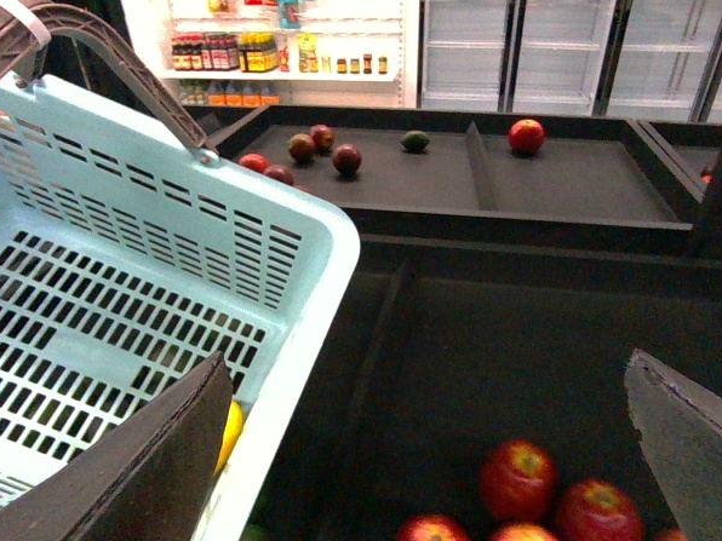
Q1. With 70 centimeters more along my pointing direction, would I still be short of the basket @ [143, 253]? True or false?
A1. False

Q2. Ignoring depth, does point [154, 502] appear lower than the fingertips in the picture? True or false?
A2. True

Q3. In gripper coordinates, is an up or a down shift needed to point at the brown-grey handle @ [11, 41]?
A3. Up

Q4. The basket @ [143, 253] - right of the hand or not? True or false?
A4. False

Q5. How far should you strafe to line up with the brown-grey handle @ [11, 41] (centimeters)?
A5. 18.5 centimeters to the left

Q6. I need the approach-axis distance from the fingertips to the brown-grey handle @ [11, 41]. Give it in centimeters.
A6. Roughly 17.6 centimeters

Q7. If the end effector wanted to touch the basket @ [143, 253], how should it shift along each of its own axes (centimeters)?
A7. 23.6 centimeters to the left, then 16.1 centimeters down, then 32.8 centimeters forward

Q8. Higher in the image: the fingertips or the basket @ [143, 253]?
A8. The basket @ [143, 253]

